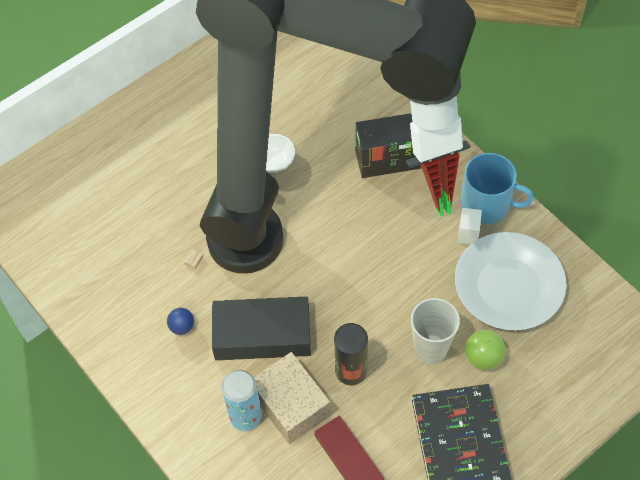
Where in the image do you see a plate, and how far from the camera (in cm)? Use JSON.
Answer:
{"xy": [510, 281], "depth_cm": 195.0}

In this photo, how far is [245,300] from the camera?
189.3 cm

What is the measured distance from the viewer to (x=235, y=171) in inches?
68.24

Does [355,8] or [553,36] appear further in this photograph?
[553,36]

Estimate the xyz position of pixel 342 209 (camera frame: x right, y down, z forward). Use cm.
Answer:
(4.0, -5.5, 203.5)

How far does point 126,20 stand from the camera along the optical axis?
10.061ft

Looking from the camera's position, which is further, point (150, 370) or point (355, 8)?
point (150, 370)

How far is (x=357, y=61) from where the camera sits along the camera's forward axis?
7.225ft

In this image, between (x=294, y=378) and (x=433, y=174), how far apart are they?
0.408 m

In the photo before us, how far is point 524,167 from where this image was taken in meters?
2.798

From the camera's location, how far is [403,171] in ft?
6.795

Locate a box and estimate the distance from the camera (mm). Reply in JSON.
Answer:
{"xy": [291, 398], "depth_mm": 1792}

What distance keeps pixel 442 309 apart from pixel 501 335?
0.138 metres

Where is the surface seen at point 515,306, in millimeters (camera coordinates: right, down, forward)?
(333, 113, 1926)

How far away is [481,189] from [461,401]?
42.1cm

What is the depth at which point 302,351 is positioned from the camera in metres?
1.875

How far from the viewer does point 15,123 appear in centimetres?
204.7

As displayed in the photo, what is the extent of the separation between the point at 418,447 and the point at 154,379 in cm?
44.9

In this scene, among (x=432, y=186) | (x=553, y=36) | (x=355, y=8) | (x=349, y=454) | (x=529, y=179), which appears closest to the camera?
(x=355, y=8)
